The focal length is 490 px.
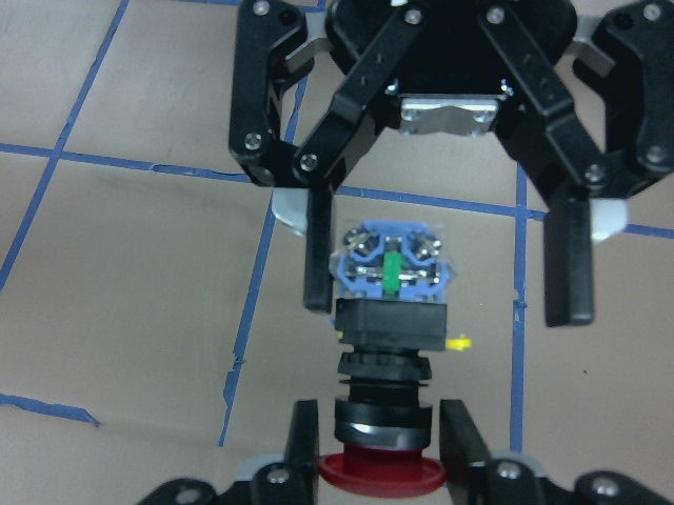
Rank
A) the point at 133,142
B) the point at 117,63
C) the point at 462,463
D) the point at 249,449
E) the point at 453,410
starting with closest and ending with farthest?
the point at 462,463
the point at 453,410
the point at 249,449
the point at 133,142
the point at 117,63

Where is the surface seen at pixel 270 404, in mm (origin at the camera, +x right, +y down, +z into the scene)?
(-59, 127, 411)

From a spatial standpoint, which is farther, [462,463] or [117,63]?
[117,63]

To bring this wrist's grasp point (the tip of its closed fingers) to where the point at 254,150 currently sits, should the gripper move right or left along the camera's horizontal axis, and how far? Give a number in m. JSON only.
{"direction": "left", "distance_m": 0.039}

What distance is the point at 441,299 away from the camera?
0.467 ft

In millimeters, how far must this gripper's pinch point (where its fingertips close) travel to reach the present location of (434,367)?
271

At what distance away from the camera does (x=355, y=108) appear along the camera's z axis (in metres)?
0.149

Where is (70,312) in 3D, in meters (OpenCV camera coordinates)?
(-0.247, 0.054, 0.447)

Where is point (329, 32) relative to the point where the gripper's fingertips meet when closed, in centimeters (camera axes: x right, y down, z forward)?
(-1.6, -13.3, 0.6)

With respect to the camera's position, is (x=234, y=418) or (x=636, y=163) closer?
(x=636, y=163)

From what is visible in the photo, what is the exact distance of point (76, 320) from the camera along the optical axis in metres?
0.444

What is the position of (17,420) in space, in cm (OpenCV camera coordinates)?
(-27.3, 14.0, 41.1)

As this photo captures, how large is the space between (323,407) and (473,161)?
0.929 ft

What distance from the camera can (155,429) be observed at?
15.97 inches

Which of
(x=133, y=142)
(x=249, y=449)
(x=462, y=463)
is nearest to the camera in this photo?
(x=462, y=463)

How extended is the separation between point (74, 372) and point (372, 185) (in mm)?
322

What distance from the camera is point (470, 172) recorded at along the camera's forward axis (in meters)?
0.493

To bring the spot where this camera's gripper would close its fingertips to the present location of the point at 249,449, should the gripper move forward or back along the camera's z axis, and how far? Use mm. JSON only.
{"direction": "forward", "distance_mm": 238}

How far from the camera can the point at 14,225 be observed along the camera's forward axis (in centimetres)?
48.3

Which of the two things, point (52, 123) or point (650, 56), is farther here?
point (52, 123)

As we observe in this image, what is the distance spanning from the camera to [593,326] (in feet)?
1.411

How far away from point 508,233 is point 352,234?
1.176 ft

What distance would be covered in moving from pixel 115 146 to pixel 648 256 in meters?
0.540

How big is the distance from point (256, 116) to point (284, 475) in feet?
0.340

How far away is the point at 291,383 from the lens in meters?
0.417

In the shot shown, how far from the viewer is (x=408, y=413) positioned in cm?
13.6

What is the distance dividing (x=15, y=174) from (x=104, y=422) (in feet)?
0.925
